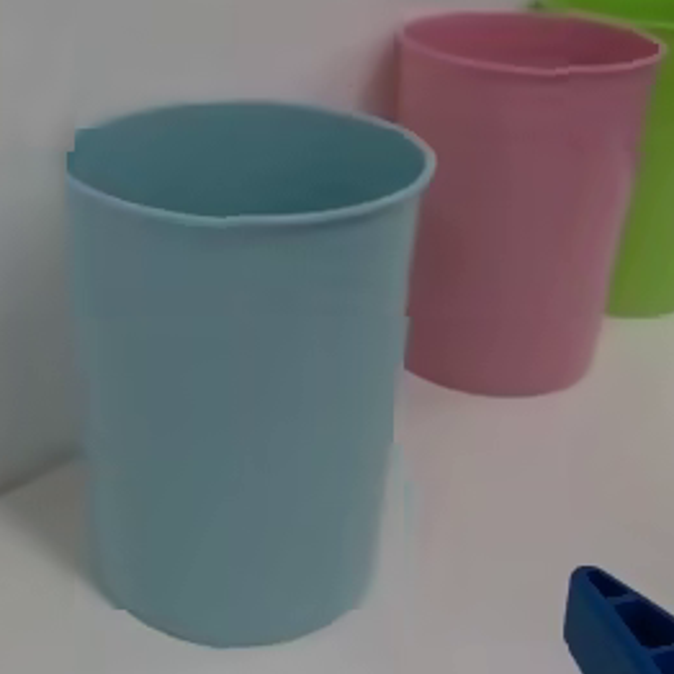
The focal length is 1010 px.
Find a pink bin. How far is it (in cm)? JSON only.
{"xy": [533, 147], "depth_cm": 59.9}
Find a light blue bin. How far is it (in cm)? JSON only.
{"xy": [243, 320], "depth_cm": 39.8}
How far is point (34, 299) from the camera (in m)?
0.566
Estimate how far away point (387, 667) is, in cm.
47.5
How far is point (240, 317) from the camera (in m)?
0.397
